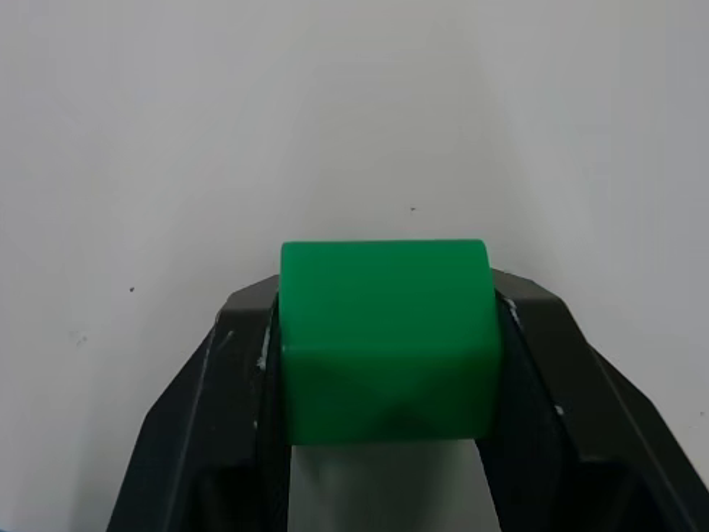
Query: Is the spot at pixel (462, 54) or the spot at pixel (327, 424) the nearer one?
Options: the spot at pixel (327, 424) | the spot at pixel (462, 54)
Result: the spot at pixel (327, 424)
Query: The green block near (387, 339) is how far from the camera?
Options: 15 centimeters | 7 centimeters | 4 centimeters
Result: 7 centimeters
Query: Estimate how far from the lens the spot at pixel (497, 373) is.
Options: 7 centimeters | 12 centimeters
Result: 7 centimeters
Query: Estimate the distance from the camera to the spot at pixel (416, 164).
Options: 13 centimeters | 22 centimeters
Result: 13 centimeters
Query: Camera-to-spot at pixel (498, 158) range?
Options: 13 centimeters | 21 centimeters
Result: 13 centimeters
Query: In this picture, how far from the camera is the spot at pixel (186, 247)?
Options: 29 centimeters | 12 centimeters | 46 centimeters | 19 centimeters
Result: 12 centimeters
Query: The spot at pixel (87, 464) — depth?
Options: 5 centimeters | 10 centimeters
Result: 10 centimeters
